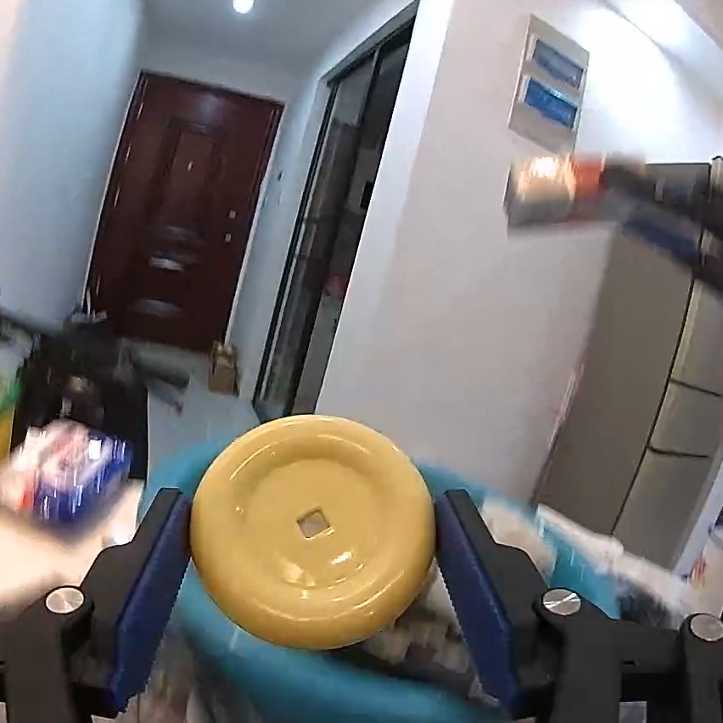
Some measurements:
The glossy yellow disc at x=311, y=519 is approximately 2.1 inches in width.
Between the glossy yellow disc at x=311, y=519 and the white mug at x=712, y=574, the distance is 24.7 inches.
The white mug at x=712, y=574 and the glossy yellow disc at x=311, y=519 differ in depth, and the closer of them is the glossy yellow disc.
